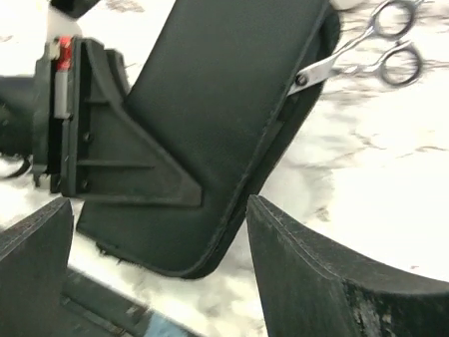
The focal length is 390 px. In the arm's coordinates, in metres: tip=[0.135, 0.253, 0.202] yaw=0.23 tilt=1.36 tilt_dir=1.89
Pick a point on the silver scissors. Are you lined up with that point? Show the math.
Silver scissors: pixel (316, 73)
Where the gripper would land if lowered straight down: (259, 282)
Gap right in the picture ≈ 0.068 m
Gap up in the picture ≈ 0.099 m
Picture right, in the arm's axes = (cos(yaw), sin(yaw)) = (cos(0.23), sin(0.23)) = (0.974, 0.228)
Picture up, in the arm's axes = (-sin(yaw), cos(yaw)) = (-0.228, 0.974)
Move = gap right × picture right + gap up × picture up = 0.068 × (0.974, 0.228) + 0.099 × (-0.228, 0.974) = (0.044, 0.112) m
Target = tip + move = (0.135, 0.253) + (0.044, 0.112) = (0.179, 0.365) m
Distance to move = √(0.044² + 0.112²) = 0.120 m
Lined up (within 0.02 m)? 0.120 ≥ 0.02, so no
